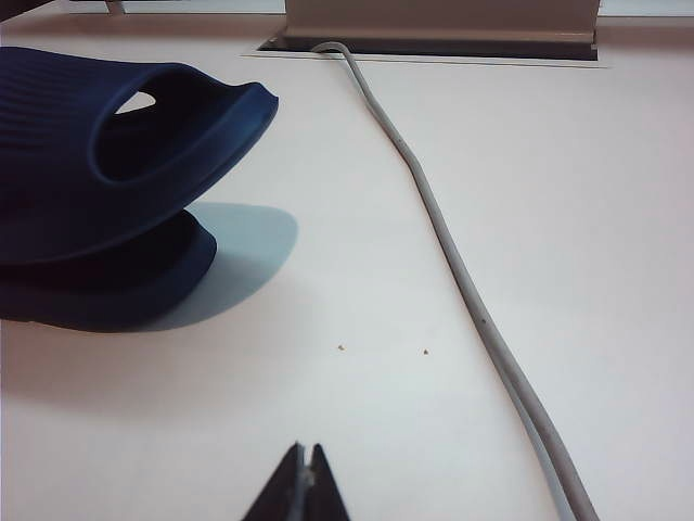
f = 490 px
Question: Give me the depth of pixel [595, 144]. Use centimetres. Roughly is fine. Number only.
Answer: 37

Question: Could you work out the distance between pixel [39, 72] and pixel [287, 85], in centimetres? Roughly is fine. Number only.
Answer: 30

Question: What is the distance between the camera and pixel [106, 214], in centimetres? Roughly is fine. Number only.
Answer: 21

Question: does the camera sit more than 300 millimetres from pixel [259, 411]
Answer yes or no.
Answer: no

